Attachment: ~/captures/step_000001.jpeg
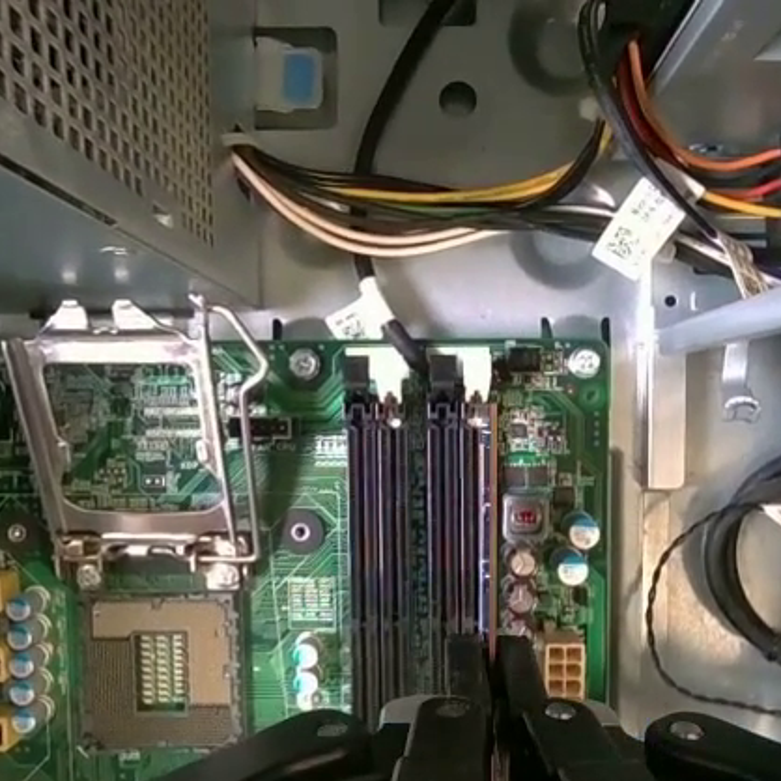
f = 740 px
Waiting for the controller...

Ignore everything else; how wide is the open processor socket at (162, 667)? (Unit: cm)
3.8 centimeters
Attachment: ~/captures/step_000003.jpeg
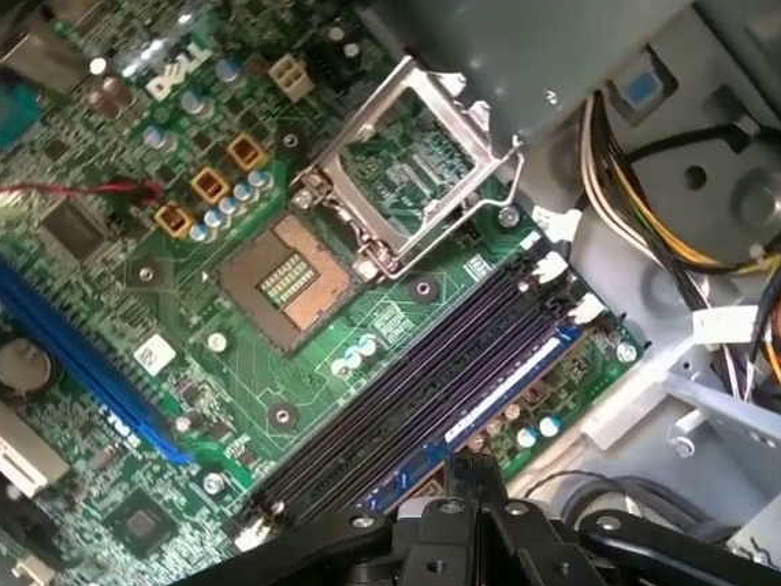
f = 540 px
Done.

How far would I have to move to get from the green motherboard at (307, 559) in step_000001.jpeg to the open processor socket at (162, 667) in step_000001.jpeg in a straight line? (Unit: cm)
4.8 centimeters
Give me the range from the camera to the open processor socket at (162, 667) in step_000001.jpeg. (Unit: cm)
19.3 centimeters
